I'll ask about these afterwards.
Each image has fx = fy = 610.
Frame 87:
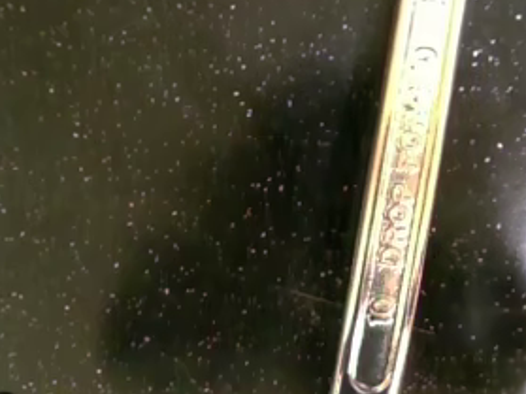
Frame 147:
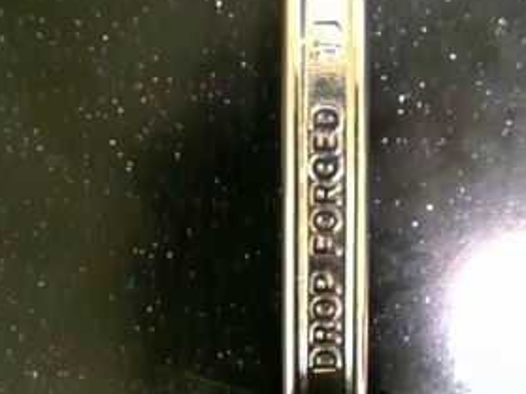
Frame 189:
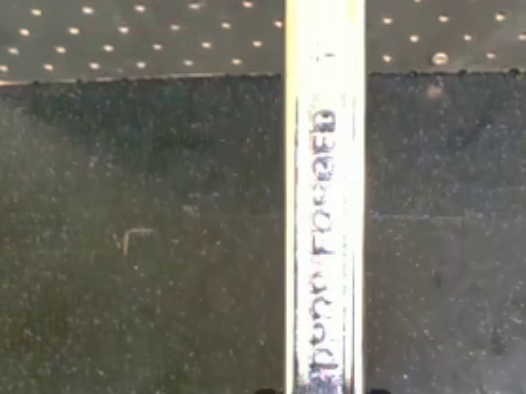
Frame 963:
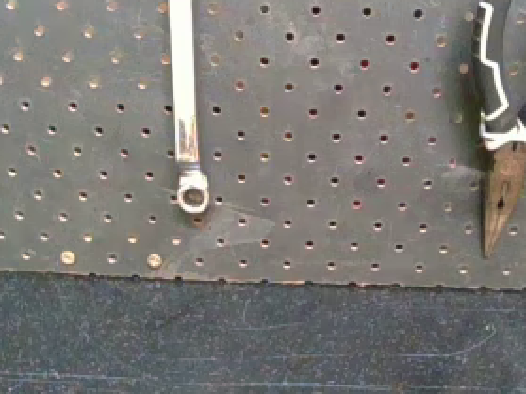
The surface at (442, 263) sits 35.3 cm from the camera.
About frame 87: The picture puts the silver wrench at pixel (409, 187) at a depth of 11.1 cm.
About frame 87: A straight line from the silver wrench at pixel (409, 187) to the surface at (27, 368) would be 8.2 cm long.
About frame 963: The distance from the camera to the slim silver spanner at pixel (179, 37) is 31.5 cm.
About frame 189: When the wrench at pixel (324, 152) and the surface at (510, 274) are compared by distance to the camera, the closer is the wrench at pixel (324, 152).
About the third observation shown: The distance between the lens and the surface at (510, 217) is 28.4 cm.
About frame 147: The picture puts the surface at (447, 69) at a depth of 9.1 cm.
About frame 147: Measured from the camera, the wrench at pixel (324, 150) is 8.4 cm away.
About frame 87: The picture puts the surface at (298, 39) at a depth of 11.1 cm.
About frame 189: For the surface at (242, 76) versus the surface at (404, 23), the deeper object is the surface at (242, 76).
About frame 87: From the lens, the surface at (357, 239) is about 11.4 cm away.
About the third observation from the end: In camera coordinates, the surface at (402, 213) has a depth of 9.4 cm.
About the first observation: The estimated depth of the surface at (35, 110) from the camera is 11.7 cm.
